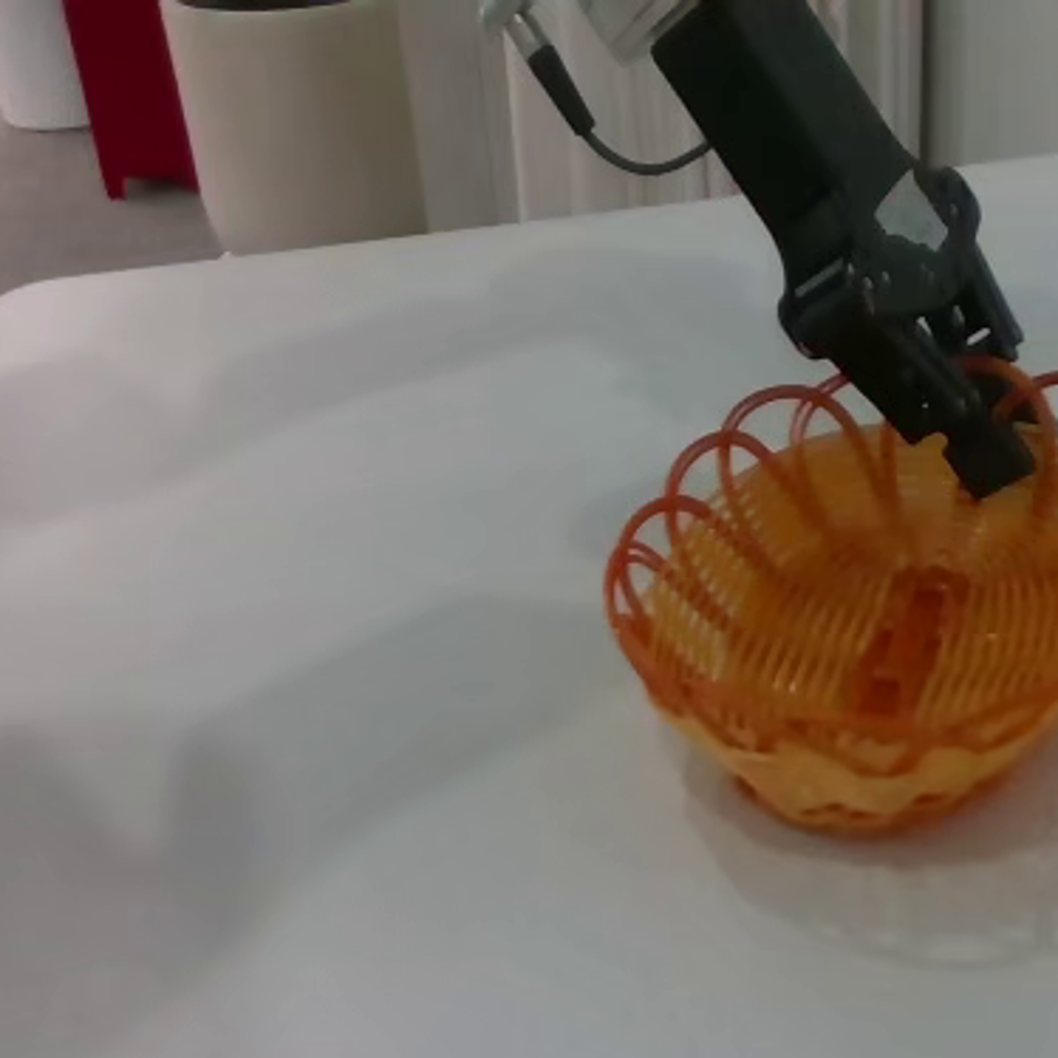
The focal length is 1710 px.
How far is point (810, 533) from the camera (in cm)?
45.1
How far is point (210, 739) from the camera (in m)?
0.421
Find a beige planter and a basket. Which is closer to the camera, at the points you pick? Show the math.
Beige planter: at (289, 91), depth ≈ 200.6 cm
Basket: at (869, 635), depth ≈ 42.7 cm
Comparison: 42.7 < 200.6
Closer: basket
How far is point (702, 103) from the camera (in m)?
0.404
